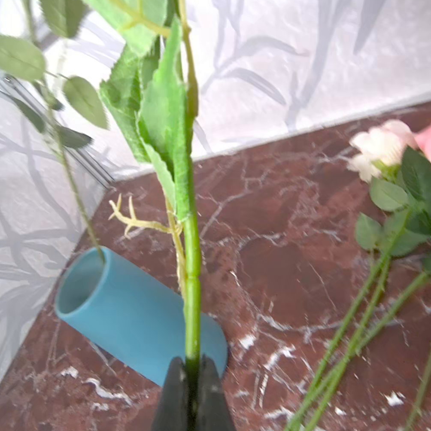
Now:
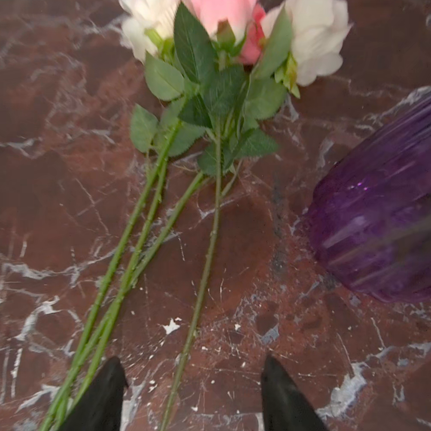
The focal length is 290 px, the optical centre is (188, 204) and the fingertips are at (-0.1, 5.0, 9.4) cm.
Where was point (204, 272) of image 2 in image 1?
[429, 361]
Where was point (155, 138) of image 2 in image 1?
[379, 239]
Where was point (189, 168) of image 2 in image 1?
[412, 267]
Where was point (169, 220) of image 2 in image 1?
[392, 307]
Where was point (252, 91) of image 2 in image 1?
out of view
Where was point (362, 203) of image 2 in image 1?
out of view
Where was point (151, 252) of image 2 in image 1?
[374, 331]
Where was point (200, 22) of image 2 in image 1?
[425, 157]
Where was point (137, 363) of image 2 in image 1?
[360, 419]
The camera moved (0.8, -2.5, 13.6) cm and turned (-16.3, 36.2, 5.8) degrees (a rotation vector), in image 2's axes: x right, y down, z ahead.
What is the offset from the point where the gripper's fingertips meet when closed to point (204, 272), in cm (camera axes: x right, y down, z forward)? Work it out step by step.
Same point in image 1: (429, 361)
Lens distortion: small, but non-square pixels can throw off triangulation
Estimated depth ≈ 23.1 cm
Right of the camera ≈ 1.3 cm
Down from the camera ≈ 5.0 cm
Offset = (right, down, depth) - fingertips = (1.3, 5.0, 23.1) - (-0.1, 5.0, 9.4) = (1.4, 0.0, 13.7) cm
Between the fingers? no
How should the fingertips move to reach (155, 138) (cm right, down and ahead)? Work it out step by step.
Same point in image 1: (379, 239)
Lens distortion: small
Corrected for the turn = (379, 239) rotated by (16.3, -36.2, -5.8) degrees = (172, 146)
Shift in x = 172 - 155 = 17 px
Pixels from centre = 172 - 188 = -16 px
Depth = (focal length * move right - pixels from centre * move ahead) / shift = (290 * 0.8 - (-16) * 13.6) / 17 = (232 - (-217.6)) / 17 = 449.6 / 17 = 26.4 cm
Right of the camera ≈ -3.0 cm
Down from the camera ≈ -5.7 cm
Offset = (right, down, depth) - fingertips = (-3.0, -5.7, 26.4) - (-0.1, 5.0, 9.4) = (-2.9, -10.7, 17.0) cm
Between the fingers? no
